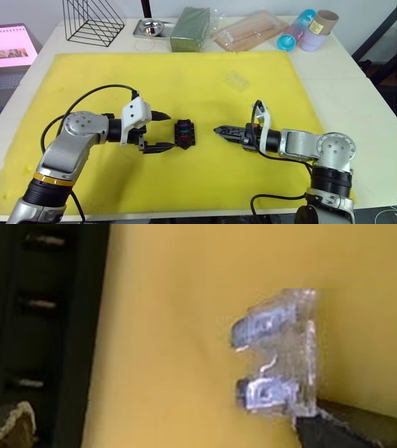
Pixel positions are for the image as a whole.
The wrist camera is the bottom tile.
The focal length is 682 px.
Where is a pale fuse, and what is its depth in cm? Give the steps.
Location: (279, 355)
Opposite edges: (273, 300), (276, 416)
Size in pixels = sqrt((276 - 273)^2 + (416 - 300)^2) = 116 px
Real size ≈ 1.8 cm
Depth = focal length * real size / size in pixels = 682 * 1.8 / 116 = 10.6 cm
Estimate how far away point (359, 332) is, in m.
0.09
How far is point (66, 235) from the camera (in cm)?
16.2
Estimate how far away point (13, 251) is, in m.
0.16
